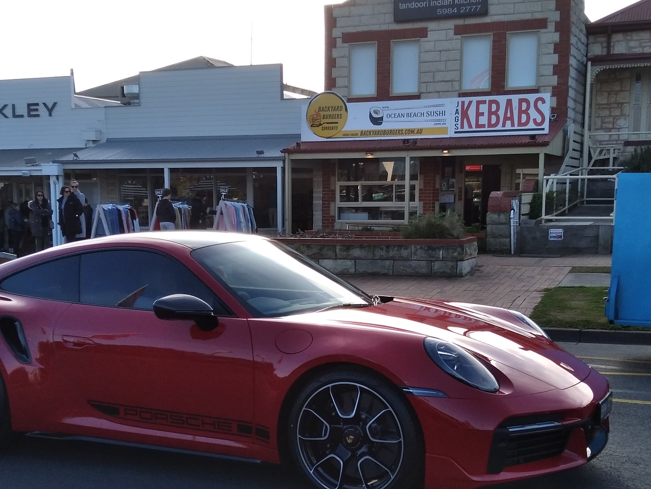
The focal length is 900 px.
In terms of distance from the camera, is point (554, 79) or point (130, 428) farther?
point (554, 79)

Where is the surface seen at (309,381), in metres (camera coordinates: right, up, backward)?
(-0.08, -0.70, -4.56)

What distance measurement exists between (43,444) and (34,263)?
3.93ft

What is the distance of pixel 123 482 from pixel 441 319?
203 centimetres

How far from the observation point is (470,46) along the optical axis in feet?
92.9

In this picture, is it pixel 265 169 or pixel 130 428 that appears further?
pixel 265 169

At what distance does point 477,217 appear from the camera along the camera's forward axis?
28.4 m

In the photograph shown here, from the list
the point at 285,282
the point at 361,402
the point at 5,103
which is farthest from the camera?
the point at 5,103

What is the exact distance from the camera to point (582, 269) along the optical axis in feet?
54.7

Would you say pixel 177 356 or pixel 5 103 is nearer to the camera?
pixel 177 356

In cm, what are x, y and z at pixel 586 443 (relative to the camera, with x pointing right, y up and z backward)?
(133, -101, -452)

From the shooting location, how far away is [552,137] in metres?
25.4

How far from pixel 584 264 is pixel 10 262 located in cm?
1389

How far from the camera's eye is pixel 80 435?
16.9 feet

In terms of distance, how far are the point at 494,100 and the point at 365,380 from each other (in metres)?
22.6

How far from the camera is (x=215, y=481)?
4969mm

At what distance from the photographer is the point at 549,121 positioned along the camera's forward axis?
25.4m

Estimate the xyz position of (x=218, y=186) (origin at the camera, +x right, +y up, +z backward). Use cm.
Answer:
(-372, 198, -3161)

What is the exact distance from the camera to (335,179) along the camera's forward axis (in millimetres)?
29211

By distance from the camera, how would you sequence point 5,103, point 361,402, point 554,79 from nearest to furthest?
point 361,402 < point 554,79 < point 5,103

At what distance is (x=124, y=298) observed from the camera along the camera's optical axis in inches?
205

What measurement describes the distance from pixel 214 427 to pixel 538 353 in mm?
1824

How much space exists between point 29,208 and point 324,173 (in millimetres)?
9473
